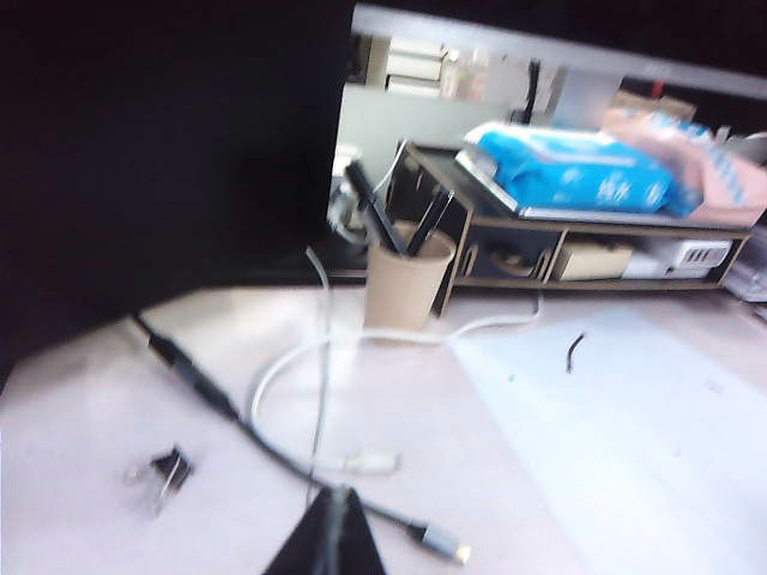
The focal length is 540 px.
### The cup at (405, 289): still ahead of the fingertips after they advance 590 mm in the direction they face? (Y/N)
N

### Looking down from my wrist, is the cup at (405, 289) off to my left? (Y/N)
N

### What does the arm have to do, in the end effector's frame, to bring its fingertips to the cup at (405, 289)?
right 16 mm, then down 137 mm, then forward 326 mm

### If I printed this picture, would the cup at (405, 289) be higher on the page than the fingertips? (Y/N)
Y

